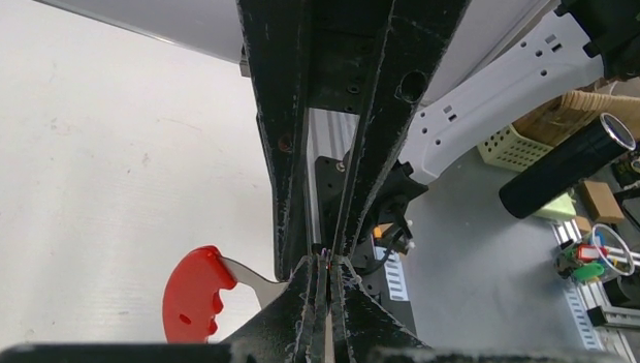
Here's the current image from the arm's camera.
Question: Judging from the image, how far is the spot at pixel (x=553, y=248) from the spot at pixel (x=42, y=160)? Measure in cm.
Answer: Straight line: 78.1 cm.

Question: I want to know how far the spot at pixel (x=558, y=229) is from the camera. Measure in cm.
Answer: Looks like 82.0 cm.

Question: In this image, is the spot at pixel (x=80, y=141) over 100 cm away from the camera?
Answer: No.

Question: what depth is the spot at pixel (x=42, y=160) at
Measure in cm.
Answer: Its depth is about 44.5 cm.

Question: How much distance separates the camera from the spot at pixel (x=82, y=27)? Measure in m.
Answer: 0.565 m, roughly.

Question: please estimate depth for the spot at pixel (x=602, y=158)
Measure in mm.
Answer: Estimated at 667 mm.

